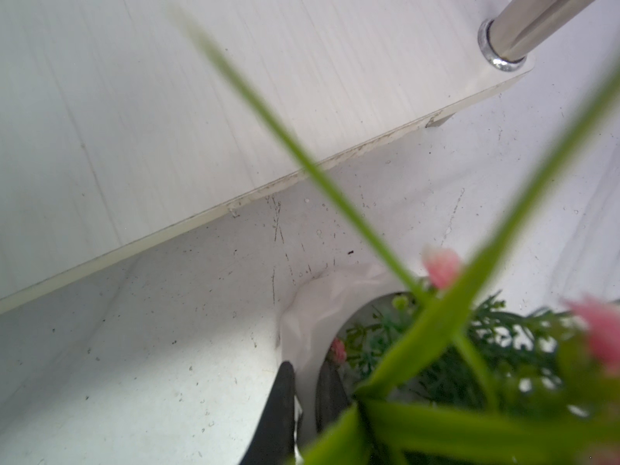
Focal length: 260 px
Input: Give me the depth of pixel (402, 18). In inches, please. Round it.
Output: I'd estimate 5 inches.
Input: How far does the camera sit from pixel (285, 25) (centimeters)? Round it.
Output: About 12 centimeters.
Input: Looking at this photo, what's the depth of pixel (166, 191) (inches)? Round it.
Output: Somewhere near 4 inches.
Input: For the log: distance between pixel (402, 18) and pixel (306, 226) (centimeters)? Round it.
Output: ~12 centimeters
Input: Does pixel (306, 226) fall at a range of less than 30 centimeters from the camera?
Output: Yes
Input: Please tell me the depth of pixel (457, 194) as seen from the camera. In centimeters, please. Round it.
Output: It's roughly 20 centimeters from the lens.
